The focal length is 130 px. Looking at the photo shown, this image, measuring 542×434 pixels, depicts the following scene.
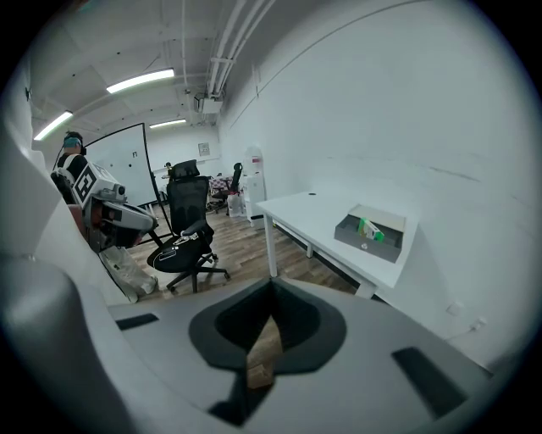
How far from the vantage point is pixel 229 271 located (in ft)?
4.12

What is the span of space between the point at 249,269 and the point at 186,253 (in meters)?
0.65

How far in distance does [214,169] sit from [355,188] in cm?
506.5

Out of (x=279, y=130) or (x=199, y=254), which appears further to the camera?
(x=279, y=130)

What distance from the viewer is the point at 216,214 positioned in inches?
107.50

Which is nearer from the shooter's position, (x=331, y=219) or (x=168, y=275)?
(x=331, y=219)

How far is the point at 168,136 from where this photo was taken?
3.42 metres

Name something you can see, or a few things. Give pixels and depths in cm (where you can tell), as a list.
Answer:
- table [310, 211]: 71.5 cm
- whiteboard [128, 156]

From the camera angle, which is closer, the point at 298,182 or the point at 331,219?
the point at 331,219

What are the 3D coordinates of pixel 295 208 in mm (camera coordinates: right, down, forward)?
(147, -37, 772)

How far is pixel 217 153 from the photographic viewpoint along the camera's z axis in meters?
4.52

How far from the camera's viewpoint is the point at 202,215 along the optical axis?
1.09 metres

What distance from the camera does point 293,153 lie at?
1.26m

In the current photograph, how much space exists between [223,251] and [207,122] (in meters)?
5.01

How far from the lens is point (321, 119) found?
86.0cm

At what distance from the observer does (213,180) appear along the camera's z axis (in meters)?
2.97

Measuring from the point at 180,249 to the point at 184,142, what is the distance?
4.84 metres

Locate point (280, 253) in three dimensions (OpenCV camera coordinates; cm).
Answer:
(10.5, 45.5, 148.6)
